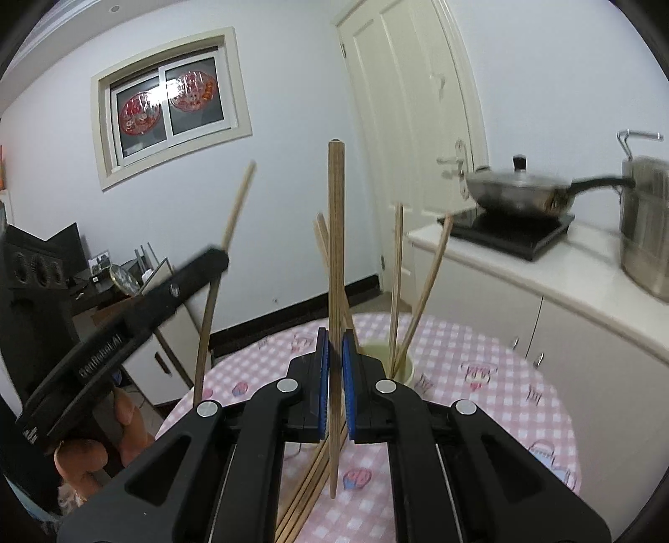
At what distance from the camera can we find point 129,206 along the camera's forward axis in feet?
3.863

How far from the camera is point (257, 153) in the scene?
4.516ft

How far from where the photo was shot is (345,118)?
1.465 metres

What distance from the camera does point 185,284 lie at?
121 millimetres

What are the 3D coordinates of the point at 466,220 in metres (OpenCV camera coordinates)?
(0.327, -0.129, 0.569)

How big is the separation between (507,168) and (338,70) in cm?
128.4

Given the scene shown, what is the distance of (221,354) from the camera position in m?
1.569

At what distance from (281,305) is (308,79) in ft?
5.004

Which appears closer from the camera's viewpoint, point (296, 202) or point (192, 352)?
point (192, 352)

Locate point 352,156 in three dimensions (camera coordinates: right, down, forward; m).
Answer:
(0.127, -0.758, 1.573)

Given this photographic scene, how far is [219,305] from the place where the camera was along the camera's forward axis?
5.187ft

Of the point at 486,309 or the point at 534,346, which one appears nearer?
the point at 534,346

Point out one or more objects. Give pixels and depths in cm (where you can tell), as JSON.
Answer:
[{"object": "white door", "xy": [414, 138], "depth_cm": 109.6}, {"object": "lidded pan", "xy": [514, 196], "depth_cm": 43.2}, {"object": "desk", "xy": [96, 288]}, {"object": "white counter", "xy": [544, 280], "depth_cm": 33.8}, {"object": "pink checked tablecloth", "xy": [481, 376], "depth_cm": 29.0}, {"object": "pale green cup", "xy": [404, 370], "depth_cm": 24.0}]

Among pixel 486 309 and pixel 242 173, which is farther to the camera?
pixel 242 173

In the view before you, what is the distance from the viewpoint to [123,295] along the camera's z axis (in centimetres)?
82.3

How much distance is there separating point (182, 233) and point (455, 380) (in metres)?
1.552

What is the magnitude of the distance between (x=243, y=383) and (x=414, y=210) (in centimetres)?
122.7

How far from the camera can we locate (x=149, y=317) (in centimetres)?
9.3
